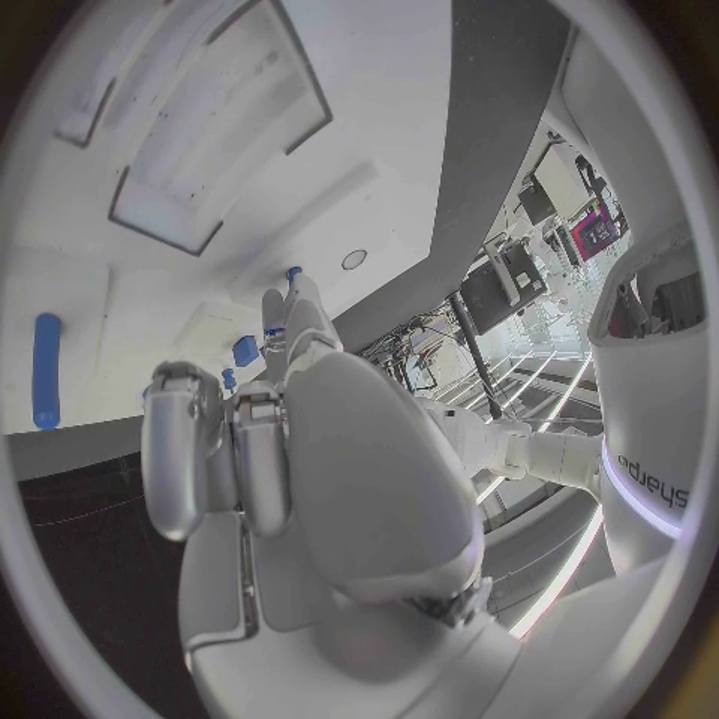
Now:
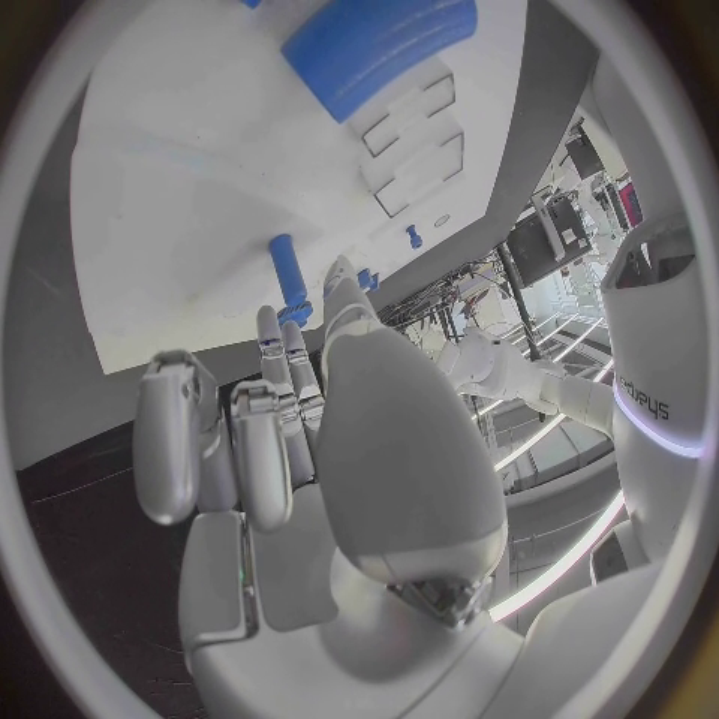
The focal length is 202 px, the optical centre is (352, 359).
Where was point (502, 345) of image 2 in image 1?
[457, 415]
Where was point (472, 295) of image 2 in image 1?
[426, 348]
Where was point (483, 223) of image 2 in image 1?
[427, 267]
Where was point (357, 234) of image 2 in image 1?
[198, 291]
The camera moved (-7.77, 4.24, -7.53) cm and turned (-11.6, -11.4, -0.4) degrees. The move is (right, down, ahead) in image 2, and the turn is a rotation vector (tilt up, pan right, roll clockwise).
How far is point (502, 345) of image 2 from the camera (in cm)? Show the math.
In image 1: (457, 415)
Lens distortion: too large to triangulate
Depth ≈ 35.2 cm
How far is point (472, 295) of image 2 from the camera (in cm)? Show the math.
In image 1: (426, 348)
Lens distortion: too large to triangulate
Depth ≈ 95.7 cm
